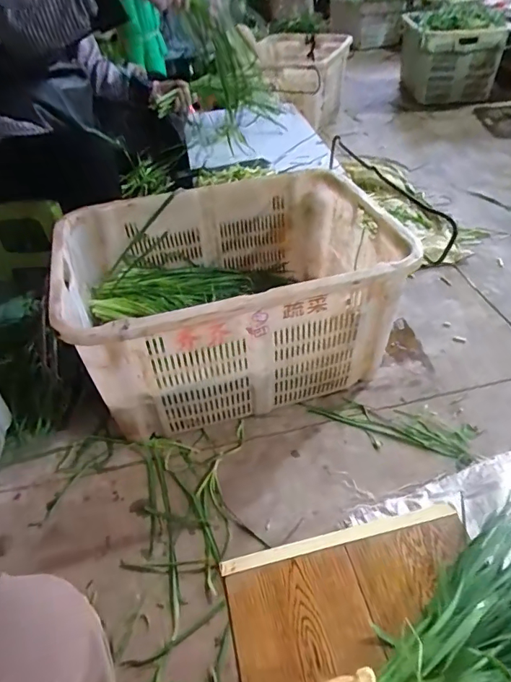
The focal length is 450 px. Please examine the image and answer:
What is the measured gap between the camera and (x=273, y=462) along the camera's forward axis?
94.6 centimetres

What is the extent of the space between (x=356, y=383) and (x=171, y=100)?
40.28 inches

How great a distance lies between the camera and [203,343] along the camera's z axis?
2.639ft

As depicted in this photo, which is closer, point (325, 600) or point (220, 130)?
point (325, 600)

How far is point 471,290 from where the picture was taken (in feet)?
4.54

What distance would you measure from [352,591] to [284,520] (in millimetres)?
336

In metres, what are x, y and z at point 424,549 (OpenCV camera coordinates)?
(0.207, 0.256, 0.556)

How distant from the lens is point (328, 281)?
0.79 meters

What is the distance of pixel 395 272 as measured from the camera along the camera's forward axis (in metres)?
0.82

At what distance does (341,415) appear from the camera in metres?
1.03

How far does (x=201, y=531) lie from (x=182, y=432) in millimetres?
220

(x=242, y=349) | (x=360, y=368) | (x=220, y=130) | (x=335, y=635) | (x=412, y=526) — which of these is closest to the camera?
(x=335, y=635)

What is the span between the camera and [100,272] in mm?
1086

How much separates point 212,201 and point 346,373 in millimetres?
536

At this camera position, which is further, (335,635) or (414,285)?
(414,285)

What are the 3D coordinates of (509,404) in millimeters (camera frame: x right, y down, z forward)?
(576, 145, 1025)

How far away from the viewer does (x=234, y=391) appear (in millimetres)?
926

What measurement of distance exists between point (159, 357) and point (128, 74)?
3.425 ft

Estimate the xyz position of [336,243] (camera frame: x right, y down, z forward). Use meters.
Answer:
(0.220, -0.263, 1.228)

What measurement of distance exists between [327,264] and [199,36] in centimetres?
121.2

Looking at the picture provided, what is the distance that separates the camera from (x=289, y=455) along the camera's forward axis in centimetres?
96.0

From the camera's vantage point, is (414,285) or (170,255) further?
(414,285)

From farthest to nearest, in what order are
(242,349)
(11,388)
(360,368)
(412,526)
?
(11,388)
(360,368)
(242,349)
(412,526)
